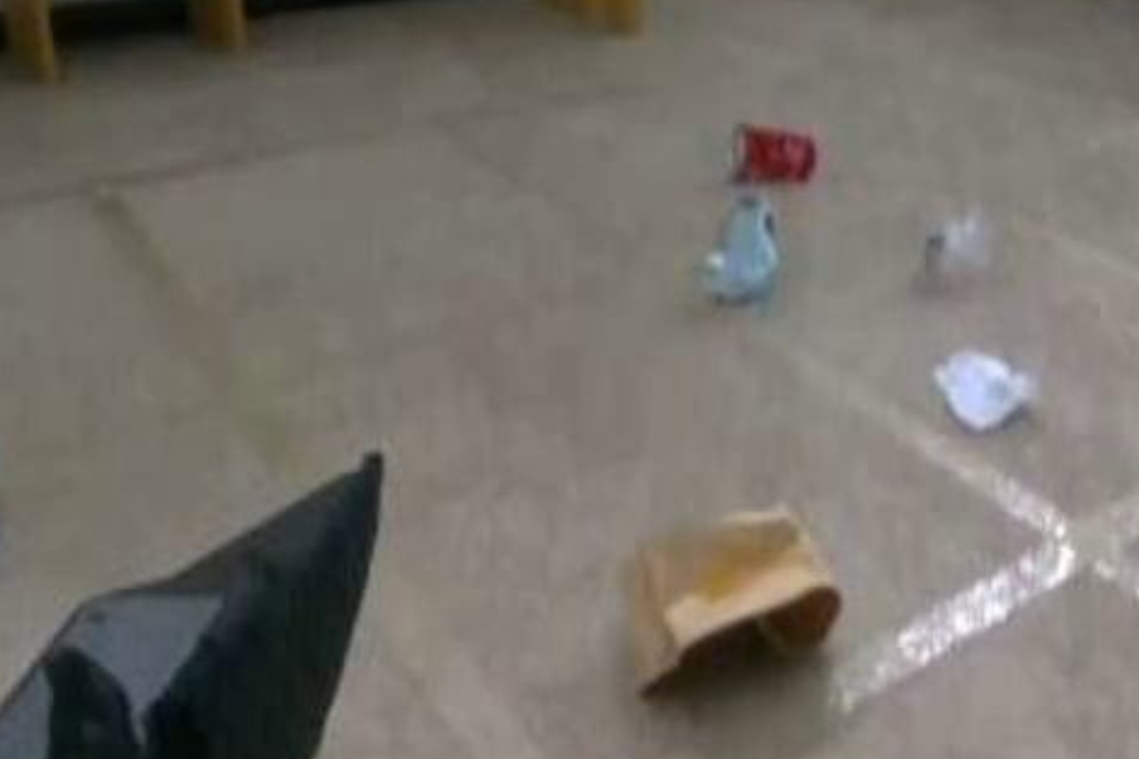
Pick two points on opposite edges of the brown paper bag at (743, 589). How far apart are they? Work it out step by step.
True size ≈ 15.2 cm
Opposite edges: (632, 618), (827, 568)
Size in pixels = √((827 − 632)² + (618 − 568)²) = 201 px
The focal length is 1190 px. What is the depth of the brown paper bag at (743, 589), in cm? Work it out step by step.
Distance = focal length × true size ÷ size in pixels = 1190 × 15.2 ÷ 201 = 90.0 cm
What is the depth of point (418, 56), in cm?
222.0
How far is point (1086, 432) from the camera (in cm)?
126.1
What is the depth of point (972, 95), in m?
2.249
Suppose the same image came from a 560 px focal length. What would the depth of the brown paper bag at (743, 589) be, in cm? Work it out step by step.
Distance = focal length × true size ÷ size in pixels = 560 × 15.2 ÷ 201 = 42.3 cm
